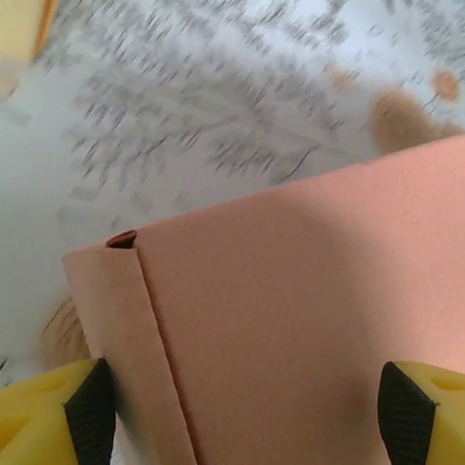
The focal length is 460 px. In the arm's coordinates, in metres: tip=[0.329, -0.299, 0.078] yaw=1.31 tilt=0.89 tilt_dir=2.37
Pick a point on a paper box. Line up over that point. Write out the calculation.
Paper box: pixel (246, 320)
Going straight down, the gripper lands at: (252, 383)
Offset right in the picture ≈ -0.006 m
Offset up in the picture ≈ 0.012 m
Picture right, in the arm's axes = (cos(yaw), sin(yaw)) = (cos(1.31), sin(1.31)) = (0.258, 0.966)
Picture up, in the arm's axes = (-sin(yaw), cos(yaw)) = (-0.966, 0.258)
Move = offset right × picture right + offset up × picture up = -0.006 × (0.258, 0.966) + 0.012 × (-0.966, 0.258) = (-0.013, -0.003) m
Goal = tip + move = (0.329, -0.299) + (-0.013, -0.003) = (0.316, -0.302) m
Distance to move = √((-0.013)² + (-0.003)²) = 0.013 m
Already lined up (within 0.02 m)? 0.013 < 0.02, so yes
